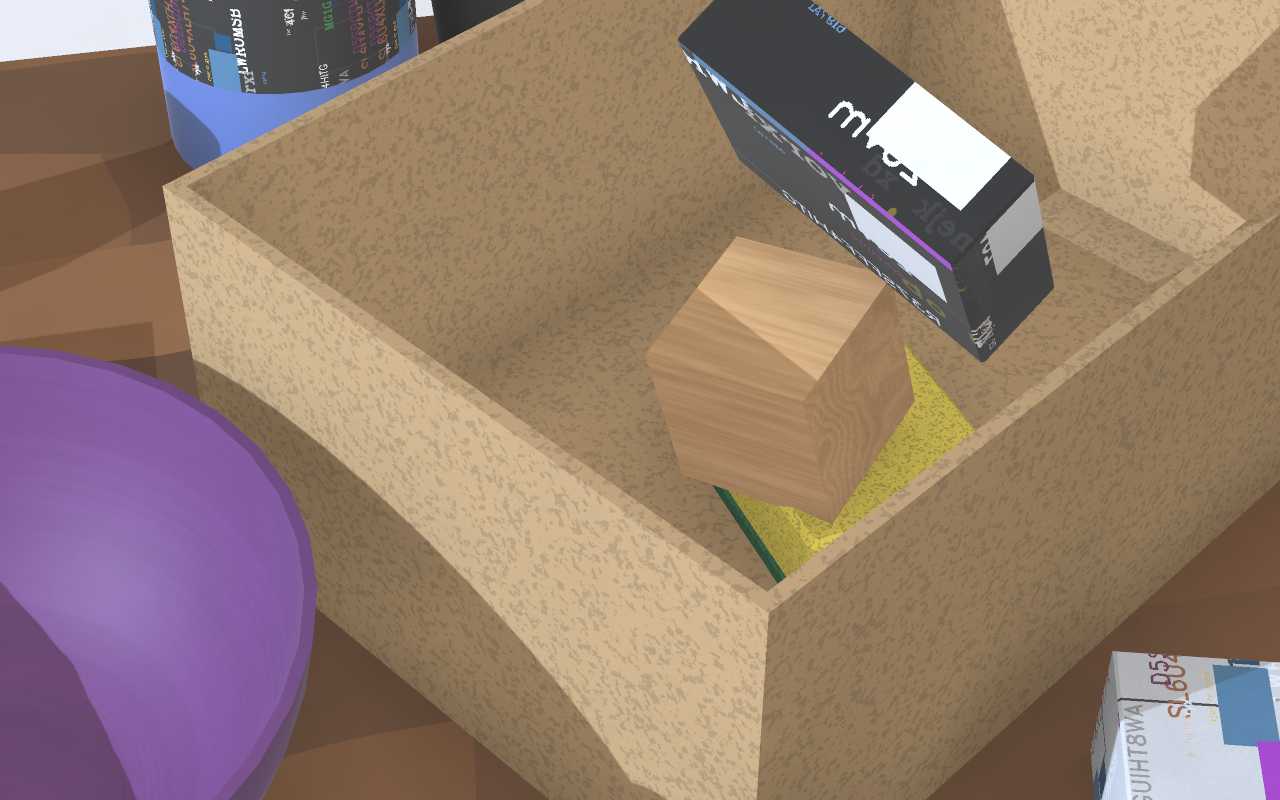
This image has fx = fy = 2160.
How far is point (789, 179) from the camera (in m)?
0.541
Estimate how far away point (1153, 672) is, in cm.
52.1
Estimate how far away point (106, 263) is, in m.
0.700
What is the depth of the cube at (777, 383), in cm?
57.7
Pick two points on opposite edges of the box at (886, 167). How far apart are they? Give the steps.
Physical size ≈ 11.1 cm
Edge pixels: (702, 13), (1042, 298)
Apparent size = √((1042 - 702)² + (298 - 13)²) = 444 px
